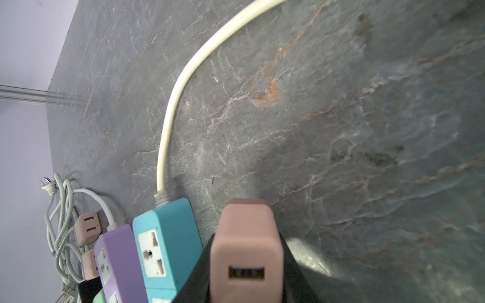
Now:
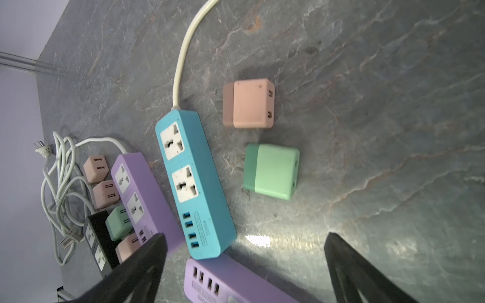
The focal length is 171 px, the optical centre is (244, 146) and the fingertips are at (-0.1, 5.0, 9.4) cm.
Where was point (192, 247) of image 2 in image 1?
out of view
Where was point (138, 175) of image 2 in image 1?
[121, 266]
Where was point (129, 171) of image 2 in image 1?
[109, 261]
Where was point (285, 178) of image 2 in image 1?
out of view
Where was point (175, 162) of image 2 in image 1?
[156, 286]
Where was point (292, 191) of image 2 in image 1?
out of view
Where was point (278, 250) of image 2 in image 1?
out of view
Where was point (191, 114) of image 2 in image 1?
[180, 205]
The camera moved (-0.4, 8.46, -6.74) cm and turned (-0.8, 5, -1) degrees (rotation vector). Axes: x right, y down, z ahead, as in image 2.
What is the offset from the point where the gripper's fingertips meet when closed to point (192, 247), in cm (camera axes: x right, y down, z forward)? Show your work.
Same point in image 1: out of view, so can't triangulate
Depth ≈ 19.1 cm
Right of the camera ≈ -5.8 cm
Down from the camera ≈ 10.7 cm
From the fingertips = (right, down, depth) - fingertips = (-5.8, 10.7, 19.1) - (-0.1, 5.0, 9.4) = (-5.7, 5.7, 9.7) cm
Is that point where the fingertips would close? no
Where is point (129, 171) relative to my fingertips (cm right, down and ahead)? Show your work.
Same point in image 1: (109, 261)
Lens distortion: small
With the camera's turn undone = (109, 261) rotated by (0.8, -5, 1) degrees = (82, 264)
Shift in y = 264 - 171 = 93 px
Pixels from centre = 264 - 146 = 118 px
Depth = (focal length × move down - pixels from centre × move ahead) / shift = (171 × 8.46 - 118 × (-6.74)) / 93 = (1446.66 - (-795.32)) / 93 = 2241.98 / 93 = 24.1 cm
Right of the camera ≈ -16.4 cm
Down from the camera ≈ 3.3 cm
From the fingertips = (right, down, depth) - fingertips = (-16.4, 3.3, 24.1) - (-0.1, 5.0, 9.4) = (-16.3, -1.7, 14.7) cm
Is that point where the fingertips would close? no
